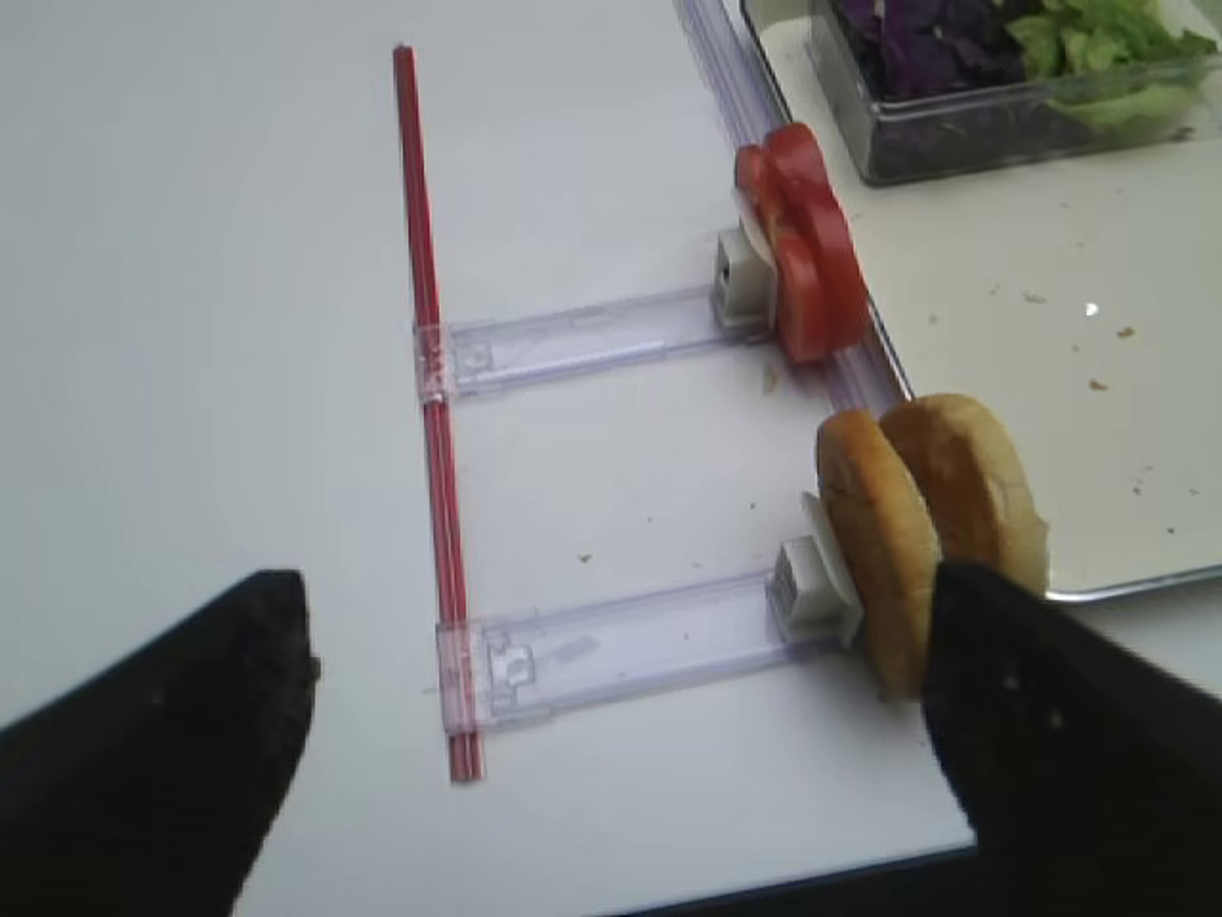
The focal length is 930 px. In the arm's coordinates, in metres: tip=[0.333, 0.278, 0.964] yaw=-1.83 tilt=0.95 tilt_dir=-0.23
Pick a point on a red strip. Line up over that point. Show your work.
Red strip: at (443, 495)
Going straight down, the gripper lands at: (635, 863)
Offset right in the image ≈ -0.073 m
Offset up in the image ≈ 0.133 m
Image right, in the arm's axes = (cos(yaw), sin(yaw)) = (cos(-1.83), sin(-1.83)) = (-0.256, -0.967)
Image up, in the arm's axes = (-sin(yaw), cos(yaw)) = (0.967, -0.256)
Move = offset right × image right + offset up × image up = -0.073 × (-0.256, -0.967) + 0.133 × (0.967, -0.256) = (0.147, 0.037) m
Goal = tip + move = (0.333, 0.278) + (0.147, 0.037) = (0.480, 0.315) m
Length of the move = √(0.147² + 0.037²) = 0.152 m
Lined up already (within 0.02 m)? 0.152 ≥ 0.02, so no
